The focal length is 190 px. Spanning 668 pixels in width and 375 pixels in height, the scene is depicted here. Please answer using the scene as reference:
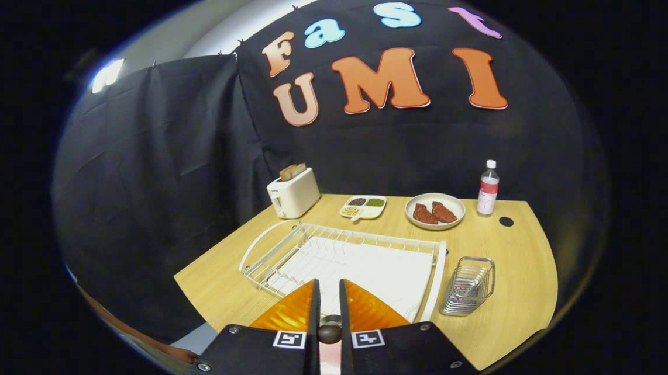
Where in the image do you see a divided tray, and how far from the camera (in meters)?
(362,207), 0.682 meters

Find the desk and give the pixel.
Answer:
(510,259)

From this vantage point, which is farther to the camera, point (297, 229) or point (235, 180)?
point (235, 180)

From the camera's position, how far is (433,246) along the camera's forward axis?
35.2cm

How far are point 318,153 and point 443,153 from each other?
1.919 feet

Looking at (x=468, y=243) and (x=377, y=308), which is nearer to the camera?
(x=377, y=308)

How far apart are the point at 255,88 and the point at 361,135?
76.1cm

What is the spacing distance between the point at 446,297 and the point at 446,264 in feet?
0.437

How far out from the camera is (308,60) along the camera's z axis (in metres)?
0.705

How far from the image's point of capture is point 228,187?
1.017 meters

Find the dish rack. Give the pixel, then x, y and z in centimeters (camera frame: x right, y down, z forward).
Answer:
[345,259], at (3.1, 20.4, 44.2)

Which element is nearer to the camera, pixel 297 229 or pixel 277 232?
pixel 297 229

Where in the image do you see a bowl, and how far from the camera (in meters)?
(434, 211), 0.552 meters

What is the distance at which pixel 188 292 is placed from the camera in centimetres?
37.0

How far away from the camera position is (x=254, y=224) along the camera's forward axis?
734mm

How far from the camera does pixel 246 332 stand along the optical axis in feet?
0.178

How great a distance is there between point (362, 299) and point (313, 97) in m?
0.906

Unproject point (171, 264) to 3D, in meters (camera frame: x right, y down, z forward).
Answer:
(-0.939, 0.483, 0.707)

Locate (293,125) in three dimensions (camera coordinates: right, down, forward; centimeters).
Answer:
(-20.7, -38.0, 94.8)

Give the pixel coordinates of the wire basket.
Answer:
(470, 285)

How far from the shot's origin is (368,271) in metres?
0.388

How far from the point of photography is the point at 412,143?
66.7cm
